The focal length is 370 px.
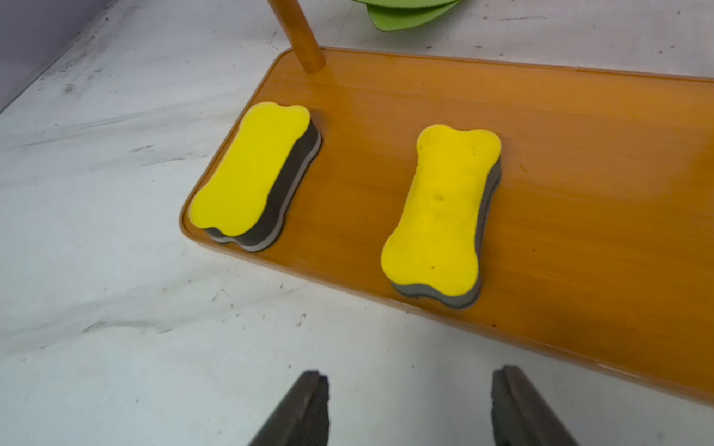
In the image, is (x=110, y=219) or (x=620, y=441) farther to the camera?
(x=110, y=219)

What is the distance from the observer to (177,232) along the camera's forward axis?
222 mm

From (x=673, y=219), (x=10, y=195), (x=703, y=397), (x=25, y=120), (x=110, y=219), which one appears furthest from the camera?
(x=25, y=120)

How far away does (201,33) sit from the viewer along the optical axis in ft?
1.008

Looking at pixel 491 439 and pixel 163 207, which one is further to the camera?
pixel 163 207

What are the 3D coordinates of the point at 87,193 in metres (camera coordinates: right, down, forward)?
(-0.168, -0.020, 0.258)

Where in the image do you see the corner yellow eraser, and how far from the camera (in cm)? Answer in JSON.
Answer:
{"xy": [253, 174], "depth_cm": 18.4}

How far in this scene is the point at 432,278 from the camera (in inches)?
5.34

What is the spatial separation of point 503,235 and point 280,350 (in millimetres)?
109

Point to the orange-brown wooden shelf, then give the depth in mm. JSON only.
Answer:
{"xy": [653, 228], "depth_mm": 134}

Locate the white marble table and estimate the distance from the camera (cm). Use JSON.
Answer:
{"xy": [60, 313], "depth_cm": 22.1}

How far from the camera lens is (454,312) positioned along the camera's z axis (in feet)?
0.484

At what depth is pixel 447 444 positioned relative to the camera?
0.456 feet

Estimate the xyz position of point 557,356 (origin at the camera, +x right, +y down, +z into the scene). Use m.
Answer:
(0.074, 0.046, 0.132)

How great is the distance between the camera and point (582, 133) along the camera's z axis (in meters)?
0.160

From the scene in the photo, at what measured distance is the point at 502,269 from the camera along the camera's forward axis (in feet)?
0.486

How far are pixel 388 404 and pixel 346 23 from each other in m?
0.232

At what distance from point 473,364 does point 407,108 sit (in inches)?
4.93

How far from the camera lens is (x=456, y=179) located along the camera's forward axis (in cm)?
14.7
